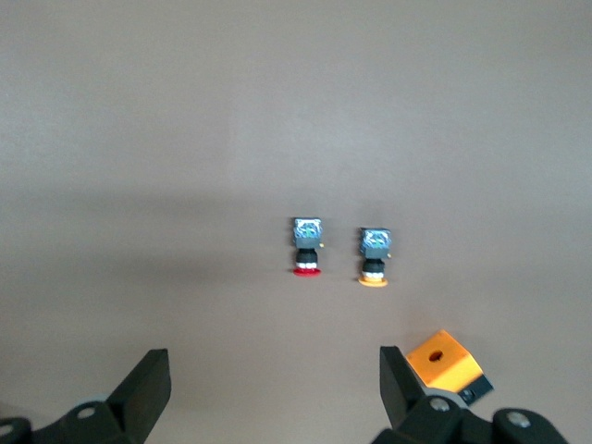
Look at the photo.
Operator: What distance is there between the orange cube near (447, 363) and the spot at pixel (470, 232) (m)? A rough figure will do. Tell me briefly.
Robot: About 0.18 m apart.
Operator: Please tell me the depth of the spot at pixel (531, 278) as seen from the camera. Report lengths in m. A rough figure will do. Tell me briefly.
Robot: That's 0.53 m.
Operator: how far away is the orange cube near (447, 363) from the camera in this shot
Report lengths in m. A rough figure will do. Tell me briefly.
Robot: It's about 0.47 m away.
Operator: How far from the camera would you say the spot at pixel (470, 232) is (m)? A rough figure will do. Tell me briefly.
Robot: Estimated at 0.51 m.
Operator: Judge whether the spot at pixel (531, 117) lies more than 0.3 m away from the camera.
Robot: yes
Operator: What's the z-distance of the spot at pixel (409, 28) from the camera (m)? A rough figure will do. Tell me briefly.
Robot: 0.46 m.
